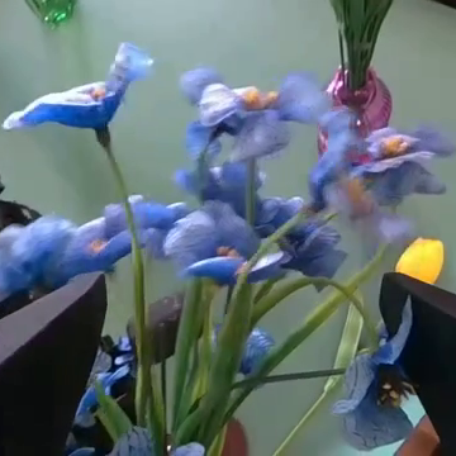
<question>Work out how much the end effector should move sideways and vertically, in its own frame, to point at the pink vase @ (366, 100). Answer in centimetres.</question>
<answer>Right: 10.7 cm, up: 3.3 cm</answer>
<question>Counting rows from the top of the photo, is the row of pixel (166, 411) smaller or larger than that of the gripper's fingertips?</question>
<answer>Larger</answer>
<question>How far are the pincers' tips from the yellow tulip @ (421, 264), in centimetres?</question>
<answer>About 29.9 cm</answer>
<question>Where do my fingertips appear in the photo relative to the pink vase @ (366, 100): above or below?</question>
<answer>Below</answer>
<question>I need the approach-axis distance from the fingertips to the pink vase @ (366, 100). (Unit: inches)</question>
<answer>About 9.2 in</answer>
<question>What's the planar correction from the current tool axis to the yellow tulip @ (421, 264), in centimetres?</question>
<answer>Right: 16.9 cm, down: 10.2 cm</answer>
